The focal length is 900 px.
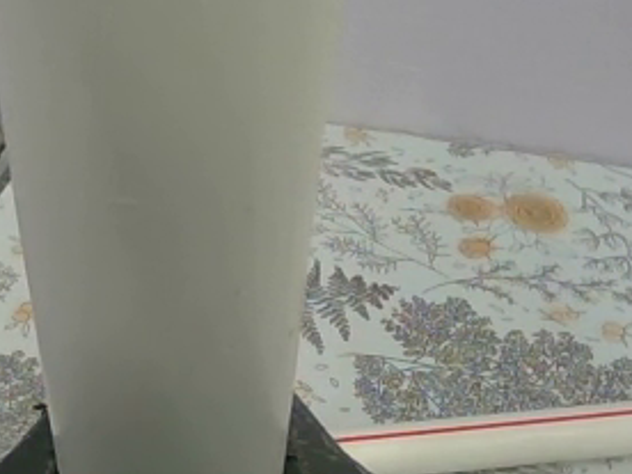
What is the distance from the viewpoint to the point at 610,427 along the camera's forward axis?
1.477 ft

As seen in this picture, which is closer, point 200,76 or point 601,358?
point 200,76

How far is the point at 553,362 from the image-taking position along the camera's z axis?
49.3 cm

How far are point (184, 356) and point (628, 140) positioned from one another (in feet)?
1.952

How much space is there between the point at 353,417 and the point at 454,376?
0.205ft

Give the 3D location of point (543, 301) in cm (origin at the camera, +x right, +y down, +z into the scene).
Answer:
(12.8, 3.7, 53.0)

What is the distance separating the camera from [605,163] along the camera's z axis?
0.640 metres

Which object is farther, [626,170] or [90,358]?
[626,170]

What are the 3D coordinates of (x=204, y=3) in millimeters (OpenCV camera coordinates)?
(-8, -16, 62)

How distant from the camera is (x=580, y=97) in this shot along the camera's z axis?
0.617 m

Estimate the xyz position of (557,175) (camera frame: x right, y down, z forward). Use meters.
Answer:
(0.158, -0.040, 0.626)

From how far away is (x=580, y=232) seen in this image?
579mm

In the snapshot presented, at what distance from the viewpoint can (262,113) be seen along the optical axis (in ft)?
0.229

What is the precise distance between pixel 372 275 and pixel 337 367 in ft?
0.251

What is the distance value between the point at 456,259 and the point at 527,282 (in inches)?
1.66

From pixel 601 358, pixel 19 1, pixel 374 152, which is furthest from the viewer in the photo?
pixel 374 152

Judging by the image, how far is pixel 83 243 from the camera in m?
0.074

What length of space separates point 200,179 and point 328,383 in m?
0.406

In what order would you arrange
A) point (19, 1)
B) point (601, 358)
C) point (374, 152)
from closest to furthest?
point (19, 1) < point (601, 358) < point (374, 152)

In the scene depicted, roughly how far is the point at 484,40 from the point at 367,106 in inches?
3.55

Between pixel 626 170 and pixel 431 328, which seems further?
pixel 626 170

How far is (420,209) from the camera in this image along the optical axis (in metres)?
0.587

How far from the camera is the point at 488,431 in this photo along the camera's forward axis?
441mm
